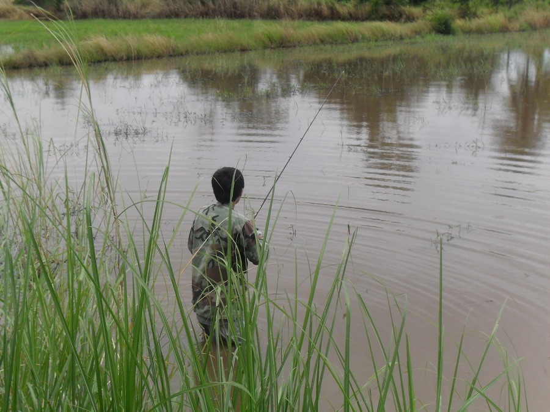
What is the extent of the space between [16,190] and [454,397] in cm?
455

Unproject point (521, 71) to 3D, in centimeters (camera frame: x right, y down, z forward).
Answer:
(687, -376, 1738)

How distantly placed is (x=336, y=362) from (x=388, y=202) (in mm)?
3038

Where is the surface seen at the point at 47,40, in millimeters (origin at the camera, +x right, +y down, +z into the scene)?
(-8390, -6104, 23000)

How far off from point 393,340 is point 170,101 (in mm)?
10472

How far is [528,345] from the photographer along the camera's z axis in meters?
4.03

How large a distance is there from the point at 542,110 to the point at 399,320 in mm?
8748

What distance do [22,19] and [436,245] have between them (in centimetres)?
3489

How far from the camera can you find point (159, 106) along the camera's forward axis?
12.9 meters

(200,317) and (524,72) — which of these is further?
(524,72)

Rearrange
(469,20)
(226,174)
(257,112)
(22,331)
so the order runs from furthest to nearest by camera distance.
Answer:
(469,20) → (257,112) → (226,174) → (22,331)

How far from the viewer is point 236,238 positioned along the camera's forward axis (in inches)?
135

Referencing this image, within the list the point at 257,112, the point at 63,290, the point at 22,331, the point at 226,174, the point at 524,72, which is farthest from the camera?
the point at 524,72

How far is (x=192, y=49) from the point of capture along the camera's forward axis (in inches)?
925

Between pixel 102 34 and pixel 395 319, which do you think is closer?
pixel 395 319

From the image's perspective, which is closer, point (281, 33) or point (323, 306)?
point (323, 306)

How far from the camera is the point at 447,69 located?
18141 mm

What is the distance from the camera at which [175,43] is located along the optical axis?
23.3 metres

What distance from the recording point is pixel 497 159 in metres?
8.29

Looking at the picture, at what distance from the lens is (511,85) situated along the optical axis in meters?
15.0

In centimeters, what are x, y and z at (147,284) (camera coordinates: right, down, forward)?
(-38, 24, 187)

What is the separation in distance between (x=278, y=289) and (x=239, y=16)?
31630 mm

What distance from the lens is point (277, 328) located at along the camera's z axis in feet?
14.4
